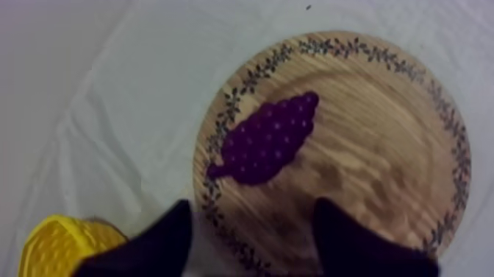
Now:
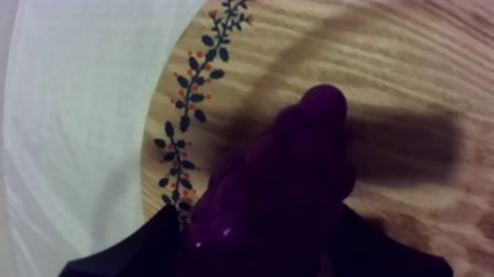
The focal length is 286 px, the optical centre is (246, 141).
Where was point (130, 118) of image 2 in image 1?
[211, 82]
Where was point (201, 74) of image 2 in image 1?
[258, 74]
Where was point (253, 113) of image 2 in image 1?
[276, 98]
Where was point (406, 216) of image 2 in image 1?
[332, 167]
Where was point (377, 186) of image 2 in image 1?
[321, 147]
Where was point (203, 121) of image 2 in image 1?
[252, 95]
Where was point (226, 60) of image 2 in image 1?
[272, 72]
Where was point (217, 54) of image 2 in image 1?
[269, 68]
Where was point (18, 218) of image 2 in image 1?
[74, 121]
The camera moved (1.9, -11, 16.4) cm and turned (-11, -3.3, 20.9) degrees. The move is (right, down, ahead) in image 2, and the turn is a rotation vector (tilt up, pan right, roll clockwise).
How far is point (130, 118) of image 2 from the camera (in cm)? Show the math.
Match in image 1: (211, 82)
Lens distortion: too large to triangulate
Depth by eye ≈ 18.6 cm
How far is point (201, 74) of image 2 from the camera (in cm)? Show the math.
Match in image 1: (258, 74)
Lens distortion: small
Corrected for the turn = (258, 74) rotated by (11, 3.3, -20.9) degrees = (239, 11)
Parallax in y = 11 − 74 = -63 px
Pixels from centre = 11 − 141 = -130 px
Depth = (focal length × move down − pixels from centre × move ahead) ÷ parallax = (286 × (-11) − (-130) × 16.4) ÷ (-63) = (-3146 − (-2132)) ÷ (-63) = -1014 ÷ (-63) = 16.1 cm
